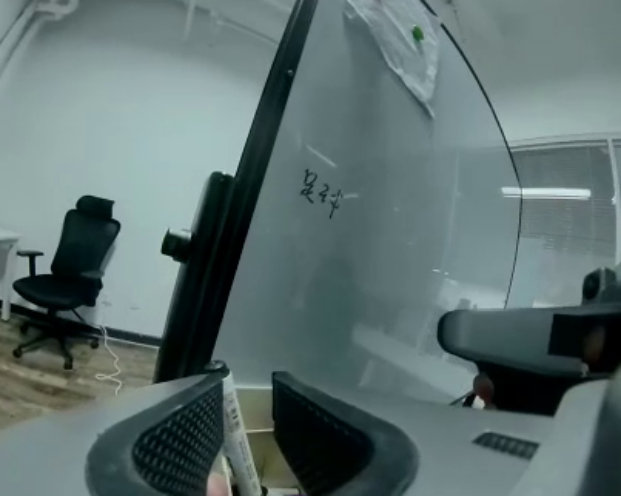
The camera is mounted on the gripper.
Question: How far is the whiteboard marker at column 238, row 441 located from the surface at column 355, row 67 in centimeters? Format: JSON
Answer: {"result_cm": 34.9}

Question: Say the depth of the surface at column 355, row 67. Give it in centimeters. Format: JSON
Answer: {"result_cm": 22.9}

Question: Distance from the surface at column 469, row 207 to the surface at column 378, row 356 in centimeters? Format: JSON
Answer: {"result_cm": 35.3}

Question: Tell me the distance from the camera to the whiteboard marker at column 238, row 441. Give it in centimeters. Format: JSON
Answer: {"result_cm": 10.5}

